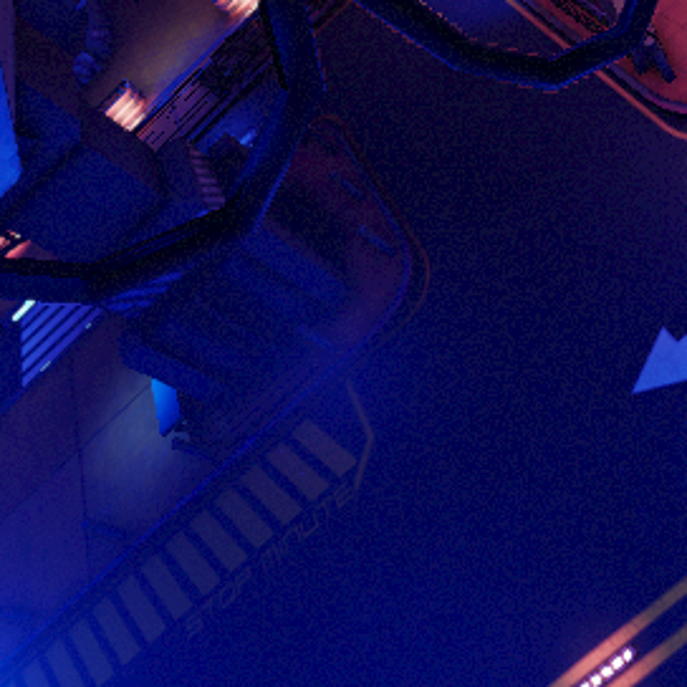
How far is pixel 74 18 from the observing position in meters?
38.0

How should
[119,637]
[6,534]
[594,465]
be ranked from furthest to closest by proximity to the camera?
1. [6,534]
2. [119,637]
3. [594,465]

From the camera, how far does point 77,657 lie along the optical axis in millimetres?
18792

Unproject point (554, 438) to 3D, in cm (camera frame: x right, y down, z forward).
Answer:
(351, 152, 1303)

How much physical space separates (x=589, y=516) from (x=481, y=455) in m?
2.36

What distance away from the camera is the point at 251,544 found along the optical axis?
54.9ft

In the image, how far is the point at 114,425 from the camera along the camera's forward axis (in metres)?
21.5

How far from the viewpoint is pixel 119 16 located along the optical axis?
35587 millimetres

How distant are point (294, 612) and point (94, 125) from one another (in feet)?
31.5

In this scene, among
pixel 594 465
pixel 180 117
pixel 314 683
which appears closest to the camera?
pixel 594 465

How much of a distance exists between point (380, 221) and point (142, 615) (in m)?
9.45

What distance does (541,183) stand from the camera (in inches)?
612

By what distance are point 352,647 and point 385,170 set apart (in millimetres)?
10413

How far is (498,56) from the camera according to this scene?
1.69m

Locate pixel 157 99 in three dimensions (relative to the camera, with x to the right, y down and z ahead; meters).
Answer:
(-6.22, -8.61, 28.91)

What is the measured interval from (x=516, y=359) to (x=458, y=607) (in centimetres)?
418

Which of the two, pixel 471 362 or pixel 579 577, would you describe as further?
pixel 471 362

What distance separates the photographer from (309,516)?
52.5 ft

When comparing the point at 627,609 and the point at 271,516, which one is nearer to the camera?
the point at 627,609

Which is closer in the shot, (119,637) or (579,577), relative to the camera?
(579,577)

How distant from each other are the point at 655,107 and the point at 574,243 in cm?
315

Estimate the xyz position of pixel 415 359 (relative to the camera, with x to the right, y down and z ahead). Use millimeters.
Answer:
(1505, 264, 15850)

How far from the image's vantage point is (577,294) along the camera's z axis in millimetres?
13860
